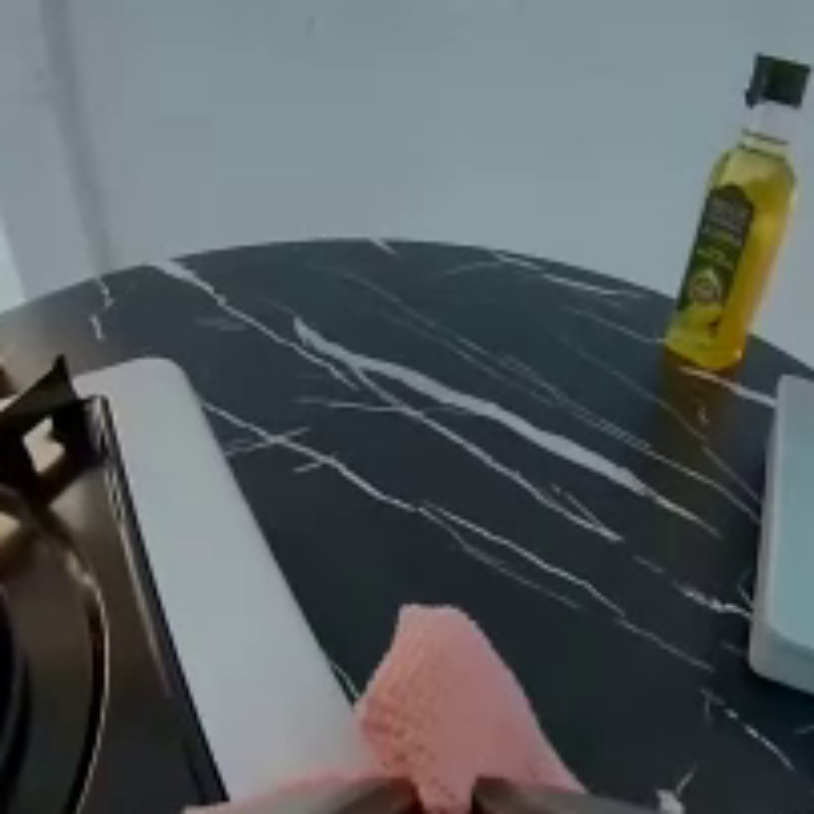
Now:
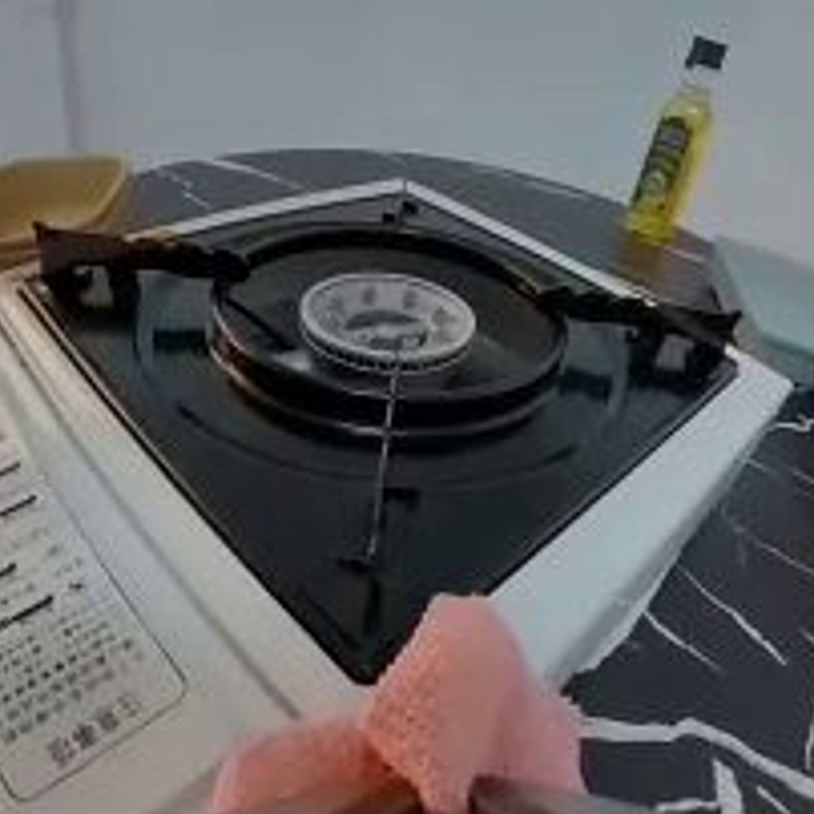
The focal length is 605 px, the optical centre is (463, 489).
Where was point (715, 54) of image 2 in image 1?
[791, 82]
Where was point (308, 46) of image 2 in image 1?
[336, 109]
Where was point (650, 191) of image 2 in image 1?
[700, 298]
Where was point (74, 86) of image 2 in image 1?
[85, 169]
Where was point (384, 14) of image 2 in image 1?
[426, 64]
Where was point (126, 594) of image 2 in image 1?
out of view
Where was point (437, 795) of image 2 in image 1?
on the gripper
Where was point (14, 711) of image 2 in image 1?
out of view
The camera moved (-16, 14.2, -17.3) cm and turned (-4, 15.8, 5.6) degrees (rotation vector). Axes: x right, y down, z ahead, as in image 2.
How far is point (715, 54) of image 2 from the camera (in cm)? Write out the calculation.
In image 1: (791, 82)
Lens distortion: too large to triangulate
Estimated depth ≈ 48.8 cm
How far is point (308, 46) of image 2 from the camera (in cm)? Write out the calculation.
In image 1: (336, 109)
Lens distortion: too large to triangulate
Estimated depth ≈ 75.0 cm
